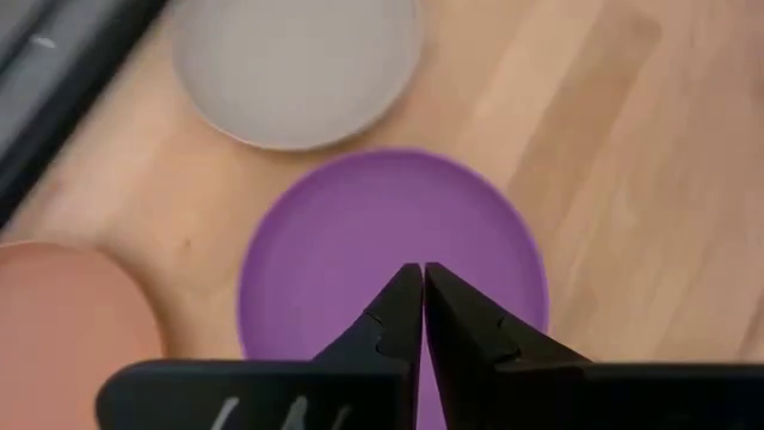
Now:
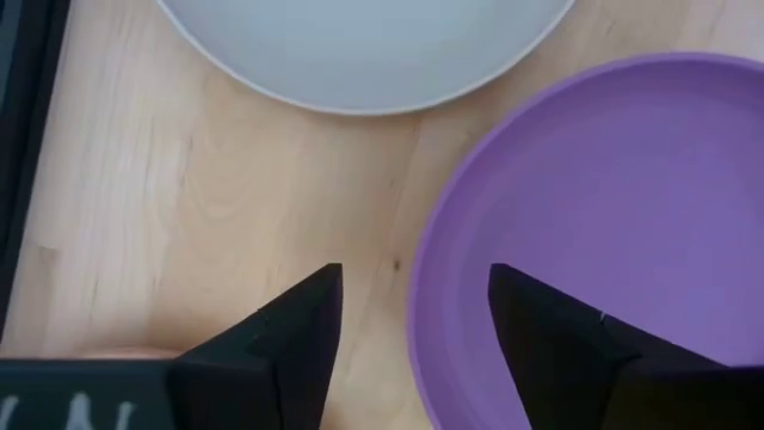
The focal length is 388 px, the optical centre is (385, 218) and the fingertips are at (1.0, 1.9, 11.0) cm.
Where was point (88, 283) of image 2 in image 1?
[74, 208]
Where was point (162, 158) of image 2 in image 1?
[144, 149]
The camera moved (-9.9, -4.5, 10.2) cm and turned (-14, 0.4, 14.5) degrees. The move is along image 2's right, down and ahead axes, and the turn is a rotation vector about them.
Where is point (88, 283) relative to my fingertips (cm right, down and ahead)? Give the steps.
In image 1: (74, 208)
Lens distortion: small
Corrected for the turn = (74, 208) rotated by (14, -0.4, -14.5) degrees = (61, 193)
Disparity in y = 193 - 283 = -90 px
Pixels from centre = 193 - 218 = -25 px
Depth = (focal length * move down - pixels from centre * move ahead) / disparity = (388 * (-4.5) - (-25) * 10.2) / (-90) = (-1746 - (-255)) / (-90) = -1491 / (-90) = 16.6 cm
Right of the camera = (x - centre x) * depth / focal length = (88 - 385) * 16.6 / 388 = -12.7 cm
Down from the camera = (y - centre y) * depth / focal length = (283 - 218) * 16.6 / 388 = 2.8 cm
From the fingertips = (right, down, depth) - fingertips = (-12.7, 2.8, 16.6) - (1.0, 1.9, 11.0) = (-13.7, 0.9, 5.6) cm
Between the fingers? no
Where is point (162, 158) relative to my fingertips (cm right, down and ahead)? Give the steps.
In image 1: (144, 149)
Lens distortion: small
Corrected for the turn = (144, 149) rotated by (14, -0.4, -14.5) degrees = (104, 115)
Disparity in x = 104 - 162 = -58 px
Pixels from centre = 104 - 385 = -281 px
Depth = (focal length * move right - pixels from centre * move ahead) / disparity = (388 * (-9.9) - (-281) * 10.2) / (-58) = (-3841.2 - (-2866.2)) / (-58) = -975 / (-58) = 16.8 cm
Right of the camera = (x - centre x) * depth / focal length = (162 - 385) * 16.8 / 388 = -9.7 cm
Down from the camera = (y - centre y) * depth / focal length = (158 - 218) * 16.8 / 388 = -2.6 cm
From the fingertips = (right, down, depth) - fingertips = (-9.7, -2.6, 16.8) - (1.0, 1.9, 11.0) = (-10.7, -4.5, 5.8) cm
Between the fingers? no
